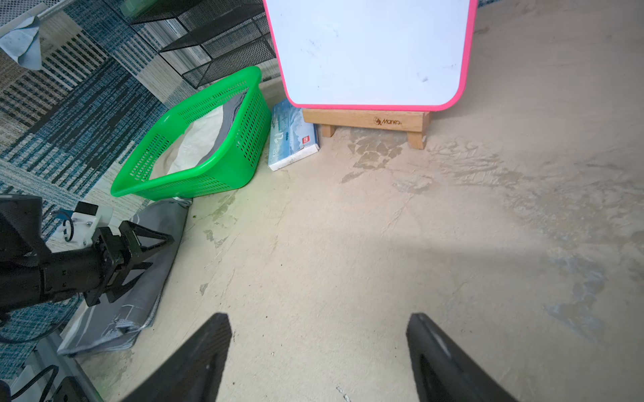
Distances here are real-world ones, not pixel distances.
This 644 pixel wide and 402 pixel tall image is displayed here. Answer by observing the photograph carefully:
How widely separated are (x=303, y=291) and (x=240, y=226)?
0.573ft

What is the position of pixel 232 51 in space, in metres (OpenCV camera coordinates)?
(-0.253, -0.410, 0.669)

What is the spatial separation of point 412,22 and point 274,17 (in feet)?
0.690

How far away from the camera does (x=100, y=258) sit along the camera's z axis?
0.312 meters

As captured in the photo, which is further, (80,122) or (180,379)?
(80,122)

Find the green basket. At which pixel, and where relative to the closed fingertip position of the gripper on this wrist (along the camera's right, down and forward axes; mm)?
(208, 183), offset (-200, -78, 317)

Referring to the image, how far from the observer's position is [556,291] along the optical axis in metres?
0.177

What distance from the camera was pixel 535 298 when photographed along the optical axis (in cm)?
18.1

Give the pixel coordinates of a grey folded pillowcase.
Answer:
(140,306)

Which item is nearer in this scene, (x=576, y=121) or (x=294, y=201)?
(x=576, y=121)

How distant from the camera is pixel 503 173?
23.9 cm

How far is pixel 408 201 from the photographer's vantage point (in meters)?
0.273

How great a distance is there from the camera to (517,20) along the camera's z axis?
33.8cm

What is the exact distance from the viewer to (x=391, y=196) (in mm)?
286

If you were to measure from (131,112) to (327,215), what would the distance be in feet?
2.170

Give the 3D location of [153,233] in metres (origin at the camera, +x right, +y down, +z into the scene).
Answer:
(-0.268, 0.052, 0.367)

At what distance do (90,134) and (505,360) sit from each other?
85.0 cm

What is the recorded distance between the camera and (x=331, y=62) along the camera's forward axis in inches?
12.30

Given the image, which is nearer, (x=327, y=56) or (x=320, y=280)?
(x=320, y=280)
